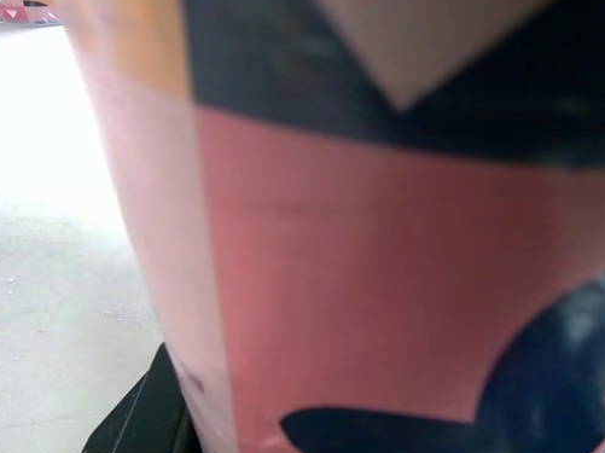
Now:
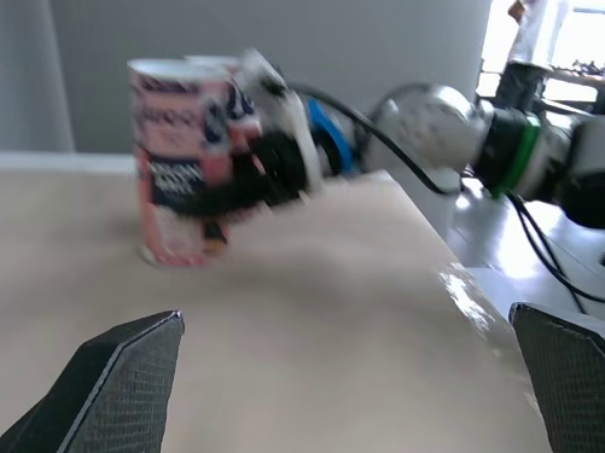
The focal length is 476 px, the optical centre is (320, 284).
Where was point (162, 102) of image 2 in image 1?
out of view
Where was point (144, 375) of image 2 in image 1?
on the gripper
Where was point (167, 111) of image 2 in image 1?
out of view
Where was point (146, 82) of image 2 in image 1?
out of view
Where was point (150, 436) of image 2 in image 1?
on the gripper
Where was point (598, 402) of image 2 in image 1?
on the gripper
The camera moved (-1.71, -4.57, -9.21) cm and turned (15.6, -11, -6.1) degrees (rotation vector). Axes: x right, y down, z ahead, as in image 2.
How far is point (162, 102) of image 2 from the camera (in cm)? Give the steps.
Match in image 1: out of view, so can't triangulate
Estimated depth: about 32.6 cm
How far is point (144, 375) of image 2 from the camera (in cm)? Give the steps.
Match in image 1: it moves with the camera, so can't triangulate
Estimated depth: about 8.0 cm
